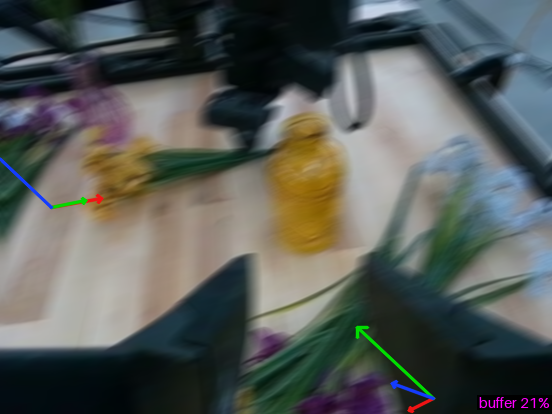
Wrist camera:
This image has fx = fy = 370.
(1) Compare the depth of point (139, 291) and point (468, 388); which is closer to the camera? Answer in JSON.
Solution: {"result": "point (468, 388)"}
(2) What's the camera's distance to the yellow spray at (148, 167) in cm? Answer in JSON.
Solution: {"result_cm": 43.0}
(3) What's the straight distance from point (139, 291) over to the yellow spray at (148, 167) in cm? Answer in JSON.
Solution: {"result_cm": 15.1}
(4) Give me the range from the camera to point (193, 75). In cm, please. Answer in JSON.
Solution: {"result_cm": 60.1}
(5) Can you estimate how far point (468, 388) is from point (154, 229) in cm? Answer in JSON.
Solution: {"result_cm": 38.1}
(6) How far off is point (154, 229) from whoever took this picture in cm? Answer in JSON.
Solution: {"result_cm": 40.1}
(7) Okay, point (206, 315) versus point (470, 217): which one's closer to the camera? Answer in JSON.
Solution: {"result": "point (206, 315)"}
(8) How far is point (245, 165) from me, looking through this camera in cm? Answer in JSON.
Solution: {"result_cm": 46.5}
